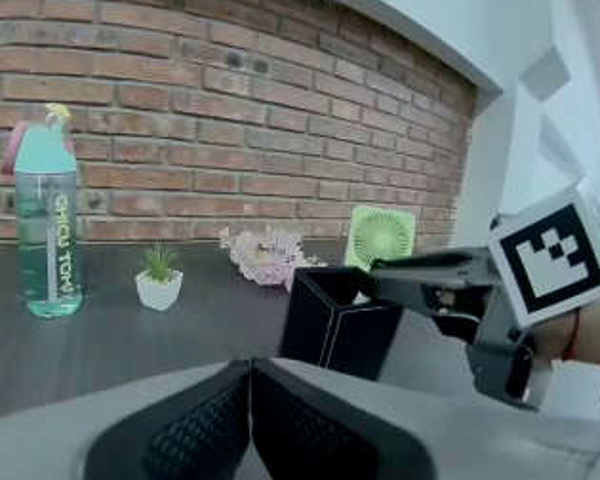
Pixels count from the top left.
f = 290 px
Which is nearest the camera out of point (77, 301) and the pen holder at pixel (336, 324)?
pen holder at pixel (336, 324)
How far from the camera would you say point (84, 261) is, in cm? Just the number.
46.0
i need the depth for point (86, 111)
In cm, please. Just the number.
46.0
